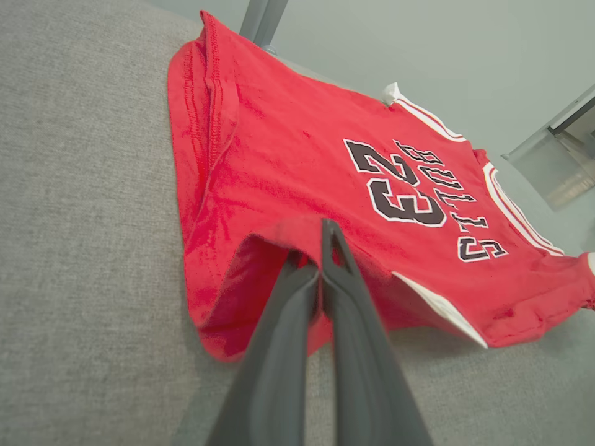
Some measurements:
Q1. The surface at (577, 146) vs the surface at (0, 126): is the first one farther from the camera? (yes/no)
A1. Yes.

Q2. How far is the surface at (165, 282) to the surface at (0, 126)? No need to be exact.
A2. Roughly 11 centimetres in a straight line.

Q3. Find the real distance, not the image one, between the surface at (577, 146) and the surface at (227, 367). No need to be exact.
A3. Close to 495 centimetres.

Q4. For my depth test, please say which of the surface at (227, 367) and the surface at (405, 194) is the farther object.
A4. The surface at (405, 194) is the more distant one.

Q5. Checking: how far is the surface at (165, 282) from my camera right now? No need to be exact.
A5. It's roughly 14 centimetres from the lens.

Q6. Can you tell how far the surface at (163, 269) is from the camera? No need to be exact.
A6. Estimated at 14 centimetres.

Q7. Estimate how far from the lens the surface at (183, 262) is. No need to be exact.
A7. The surface at (183, 262) sits about 15 centimetres away.

